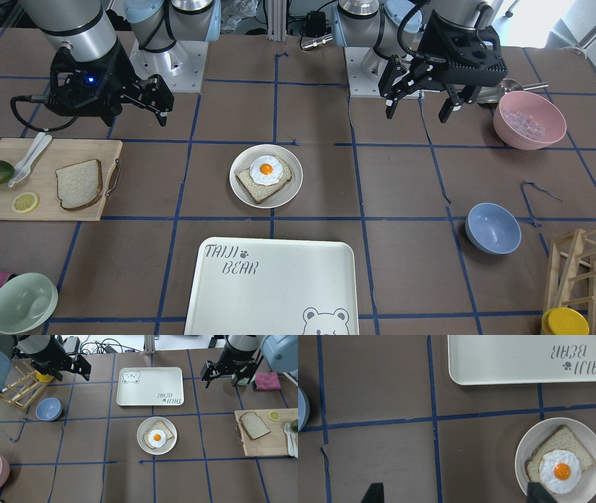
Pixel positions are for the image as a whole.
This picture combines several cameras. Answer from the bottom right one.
### L/R offset to the plate seen at <523, 454> from the tips? No need to be exact. Spell it out.
Right eighteen centimetres

### fingertips to the plate seen at <523, 454>, forward component along the approach axis only? No need to be exact. Spell it out.
Thirty-five centimetres

